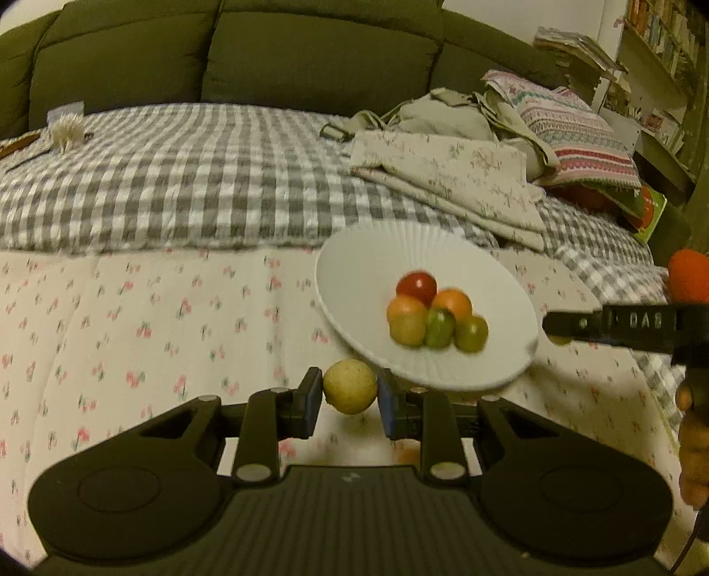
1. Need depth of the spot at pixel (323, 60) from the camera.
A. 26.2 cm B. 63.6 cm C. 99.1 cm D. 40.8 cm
B
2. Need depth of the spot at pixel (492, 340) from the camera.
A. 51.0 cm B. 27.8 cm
B
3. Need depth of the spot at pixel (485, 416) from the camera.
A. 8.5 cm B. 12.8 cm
A
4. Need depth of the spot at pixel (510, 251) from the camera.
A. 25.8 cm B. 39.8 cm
B
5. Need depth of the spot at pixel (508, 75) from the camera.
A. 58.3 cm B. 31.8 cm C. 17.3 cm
A
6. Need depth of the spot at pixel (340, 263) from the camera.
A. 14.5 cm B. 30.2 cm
B
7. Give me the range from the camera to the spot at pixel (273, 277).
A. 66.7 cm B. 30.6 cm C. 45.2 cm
B
